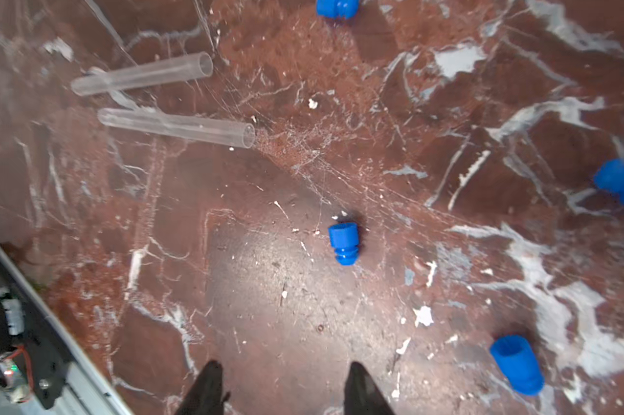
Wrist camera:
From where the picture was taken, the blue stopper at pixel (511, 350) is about 0.150 m away.
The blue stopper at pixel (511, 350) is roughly 0.015 m across.
